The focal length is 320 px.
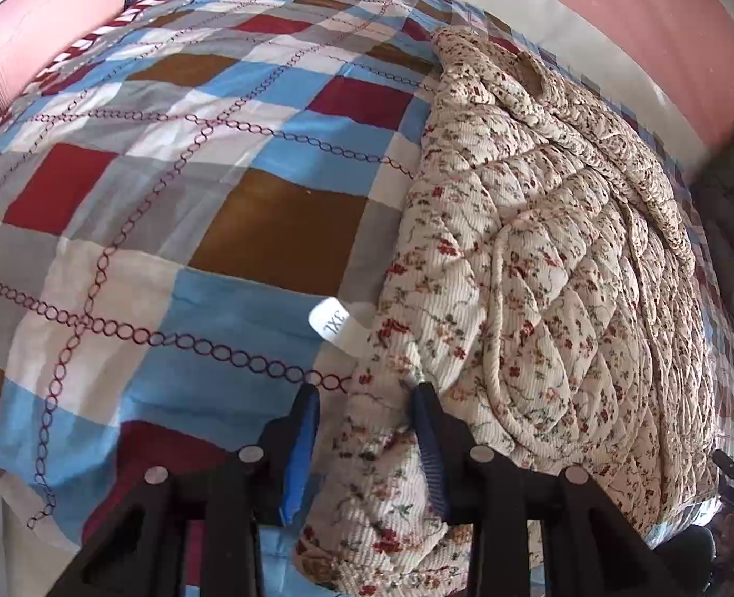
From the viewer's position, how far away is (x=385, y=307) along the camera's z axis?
0.139 metres

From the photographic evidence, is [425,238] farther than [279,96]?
No

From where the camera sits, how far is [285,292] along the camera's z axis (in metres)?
0.148

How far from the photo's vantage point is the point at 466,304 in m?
0.137

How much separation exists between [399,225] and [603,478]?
0.201 metres

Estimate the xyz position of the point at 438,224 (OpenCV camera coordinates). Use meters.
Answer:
(0.037, -0.039, 0.162)

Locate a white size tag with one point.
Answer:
(335, 324)

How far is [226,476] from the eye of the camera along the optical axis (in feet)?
0.205

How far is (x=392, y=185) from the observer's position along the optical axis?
7.86 inches

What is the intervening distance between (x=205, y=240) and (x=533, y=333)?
167 mm

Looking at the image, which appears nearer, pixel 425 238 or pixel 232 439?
pixel 232 439

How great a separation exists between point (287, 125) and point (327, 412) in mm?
184

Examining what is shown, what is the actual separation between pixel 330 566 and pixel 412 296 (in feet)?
0.354

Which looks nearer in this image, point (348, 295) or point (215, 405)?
point (215, 405)

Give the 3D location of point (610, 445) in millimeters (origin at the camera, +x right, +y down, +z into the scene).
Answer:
(147, 87, 139)

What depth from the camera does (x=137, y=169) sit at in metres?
0.148

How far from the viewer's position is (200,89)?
0.187m

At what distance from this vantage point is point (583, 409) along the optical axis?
0.135 meters
